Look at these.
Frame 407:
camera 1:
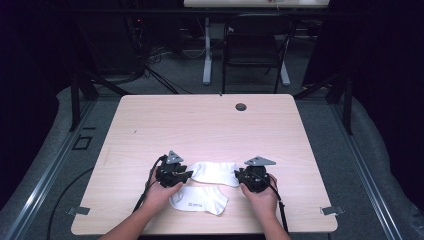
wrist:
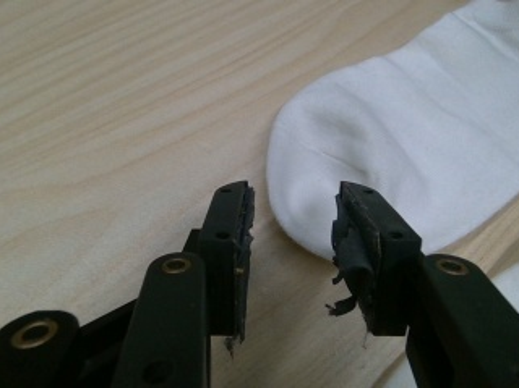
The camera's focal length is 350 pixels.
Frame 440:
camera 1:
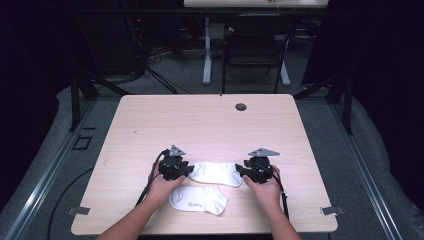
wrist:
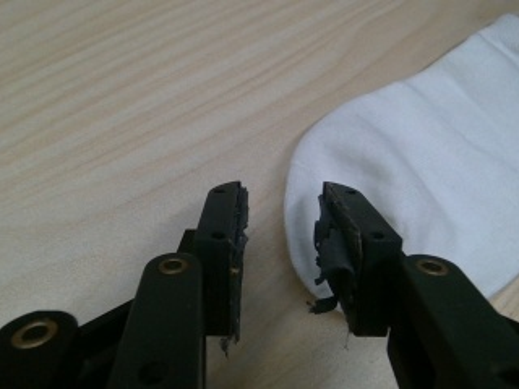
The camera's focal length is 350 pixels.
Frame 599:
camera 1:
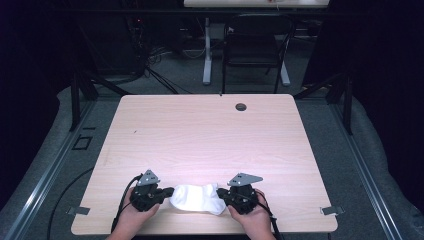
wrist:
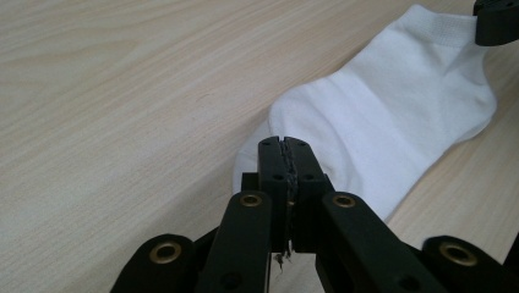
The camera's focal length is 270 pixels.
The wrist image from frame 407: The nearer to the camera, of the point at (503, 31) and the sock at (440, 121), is the sock at (440, 121).
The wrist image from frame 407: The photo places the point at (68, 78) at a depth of 144 mm.
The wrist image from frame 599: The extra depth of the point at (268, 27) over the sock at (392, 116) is 36 mm.
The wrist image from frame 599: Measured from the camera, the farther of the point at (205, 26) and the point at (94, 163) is the point at (205, 26).
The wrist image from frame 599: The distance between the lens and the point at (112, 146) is 136 mm.
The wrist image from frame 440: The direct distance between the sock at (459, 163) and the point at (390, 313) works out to 92 mm.
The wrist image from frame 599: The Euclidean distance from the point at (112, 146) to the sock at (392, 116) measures 160 mm.
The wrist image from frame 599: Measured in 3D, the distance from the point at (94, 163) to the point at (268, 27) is 147 mm.
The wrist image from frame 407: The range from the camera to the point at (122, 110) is 139 mm.
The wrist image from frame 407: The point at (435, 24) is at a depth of 178 mm.
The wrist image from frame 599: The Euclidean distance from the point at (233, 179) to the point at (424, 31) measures 155 mm.
